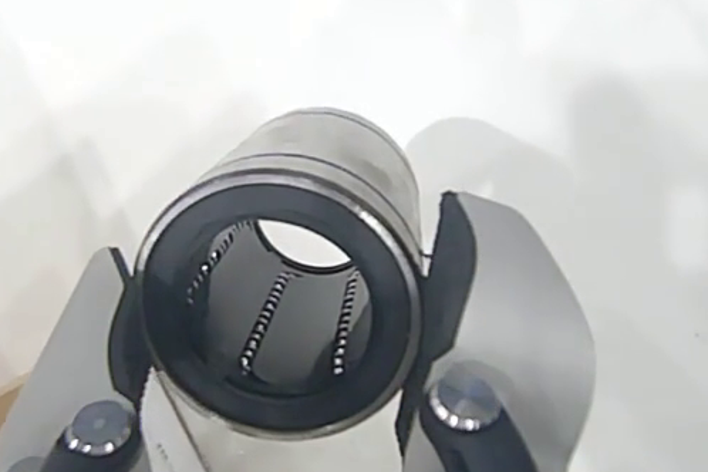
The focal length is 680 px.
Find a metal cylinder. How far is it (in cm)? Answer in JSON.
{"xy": [283, 272], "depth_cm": 14.5}
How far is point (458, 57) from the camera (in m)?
0.266
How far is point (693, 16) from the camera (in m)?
0.233
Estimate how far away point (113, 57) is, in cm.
32.8
